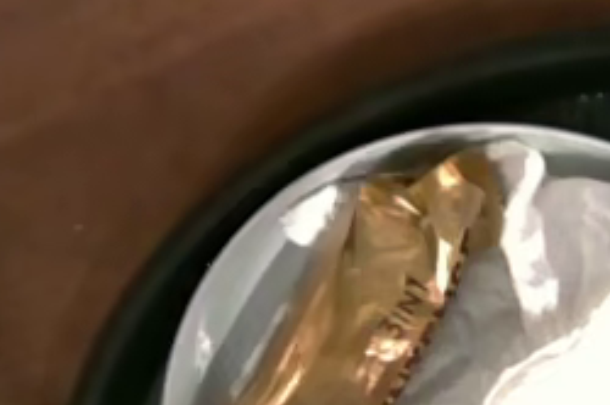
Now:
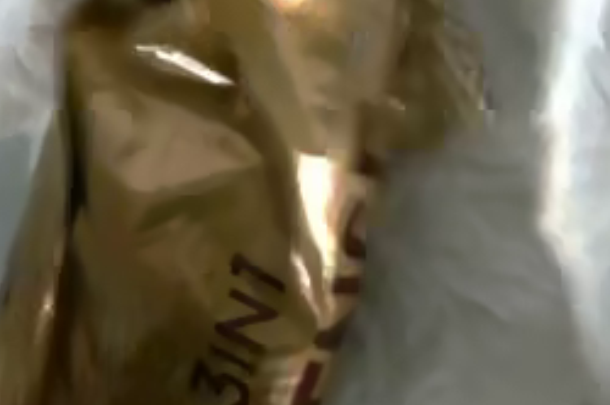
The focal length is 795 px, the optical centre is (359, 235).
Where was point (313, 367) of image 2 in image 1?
[430, 323]
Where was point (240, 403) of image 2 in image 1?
[397, 336]
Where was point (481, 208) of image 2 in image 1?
[487, 264]
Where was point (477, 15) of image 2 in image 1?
[483, 197]
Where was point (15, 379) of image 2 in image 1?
[318, 331]
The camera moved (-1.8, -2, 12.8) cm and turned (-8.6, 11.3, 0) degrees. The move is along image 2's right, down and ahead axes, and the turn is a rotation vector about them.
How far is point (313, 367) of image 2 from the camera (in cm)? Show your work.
Same point in image 1: (430, 323)
Lens distortion: small
Without the rotation = (430, 323) rotated by (8.6, -11.3, 0) degrees = (272, 203)
Parallax in y = 203 - 367 = -164 px
Pixels from centre = 203 - 235 = -32 px
Depth = (focal length * move down - pixels from centre * move ahead) / parallax = (795 * (-2) - (-32) * 12.8) / (-164) = (-1590 - (-409.6)) / (-164) = -1180.4 / (-164) = 7.2 cm
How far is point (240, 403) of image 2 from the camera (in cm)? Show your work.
Same point in image 1: (397, 336)
Lens distortion: small
Without the rotation = (397, 336) rotated by (8.6, -11.3, 0) degrees = (239, 216)
Parallax in y = 216 - 403 = -187 px
Pixels from centre = 216 - 235 = -19 px
Depth = (focal length * move down - pixels from centre * move ahead) / parallax = (795 * (-2) - (-19) * 12.8) / (-187) = (-1590 - (-243.2)) / (-187) = -1346.8 / (-187) = 7.2 cm
